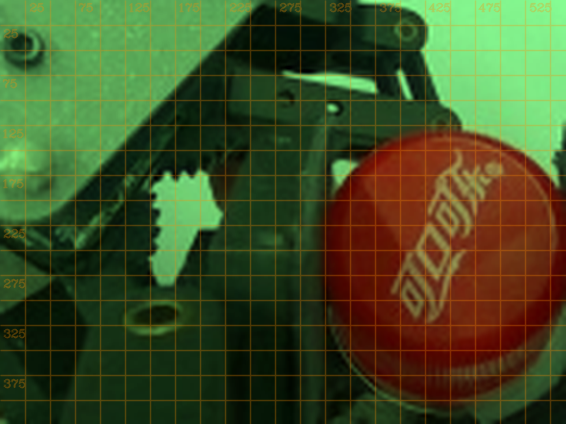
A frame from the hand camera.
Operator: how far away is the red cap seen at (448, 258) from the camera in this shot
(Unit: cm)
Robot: Maybe 8.5 centimetres.
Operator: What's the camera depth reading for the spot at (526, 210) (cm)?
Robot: That's 8.7 centimetres.
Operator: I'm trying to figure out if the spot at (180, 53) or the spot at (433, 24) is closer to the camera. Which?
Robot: The spot at (180, 53) is the nearer one.
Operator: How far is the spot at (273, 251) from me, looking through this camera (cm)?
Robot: Estimated at 7.3 centimetres.
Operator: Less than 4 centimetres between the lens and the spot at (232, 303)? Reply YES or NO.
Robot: NO
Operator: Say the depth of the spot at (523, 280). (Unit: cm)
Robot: It's roughly 8.4 centimetres from the lens.
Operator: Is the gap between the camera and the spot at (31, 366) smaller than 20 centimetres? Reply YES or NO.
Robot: YES
